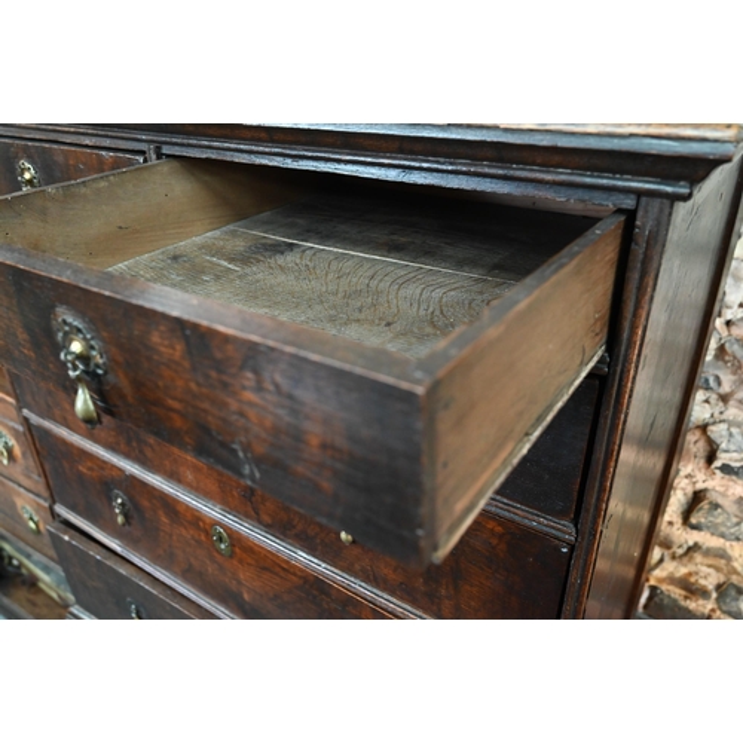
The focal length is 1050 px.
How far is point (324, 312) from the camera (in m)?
0.73
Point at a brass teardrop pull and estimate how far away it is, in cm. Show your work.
Location: (80, 361)
Endpoints: (67, 311), (94, 425)
Span in the image = sqrt((94 - 67)**2 + (425 - 311)**2) = 117 px
Actual span ~ 7.3 cm
Depth = focal length * actual span / span in the image = 1050 * 7.3 / 117 = 65.5 cm
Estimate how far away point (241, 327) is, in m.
0.56
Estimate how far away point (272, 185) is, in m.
0.95
